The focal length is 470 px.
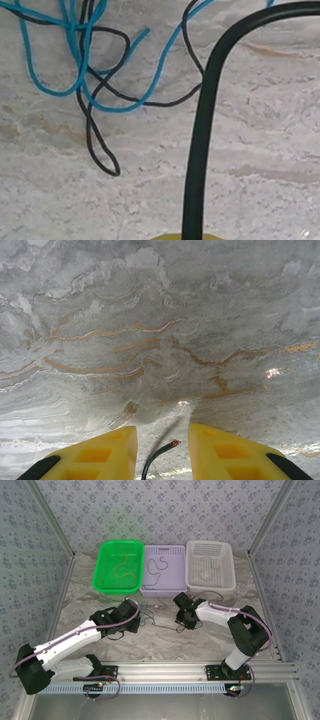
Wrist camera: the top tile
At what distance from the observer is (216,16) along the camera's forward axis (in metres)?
0.22

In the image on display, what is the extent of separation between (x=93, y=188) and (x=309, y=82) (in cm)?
11.1

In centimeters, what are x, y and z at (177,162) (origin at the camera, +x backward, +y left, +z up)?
(-21.6, -0.8, -1.9)

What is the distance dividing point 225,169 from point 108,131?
0.183 ft

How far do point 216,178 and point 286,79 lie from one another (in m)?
0.06

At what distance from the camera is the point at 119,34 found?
0.21 meters

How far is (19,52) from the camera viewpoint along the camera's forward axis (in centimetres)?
21.0

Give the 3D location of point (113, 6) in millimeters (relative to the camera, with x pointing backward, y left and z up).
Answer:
(-212, 21, 52)

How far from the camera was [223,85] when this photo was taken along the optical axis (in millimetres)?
216

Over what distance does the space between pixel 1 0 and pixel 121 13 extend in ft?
0.17

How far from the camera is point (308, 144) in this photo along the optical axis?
220mm

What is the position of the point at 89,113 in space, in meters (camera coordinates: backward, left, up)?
(-0.211, 0.031, 0.003)

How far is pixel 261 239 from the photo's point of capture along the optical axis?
21.9 centimetres

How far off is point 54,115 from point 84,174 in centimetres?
2.9

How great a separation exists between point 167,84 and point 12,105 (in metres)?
0.07

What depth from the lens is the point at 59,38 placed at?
0.21 m

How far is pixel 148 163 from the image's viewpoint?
8.46 inches

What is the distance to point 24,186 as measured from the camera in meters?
0.21
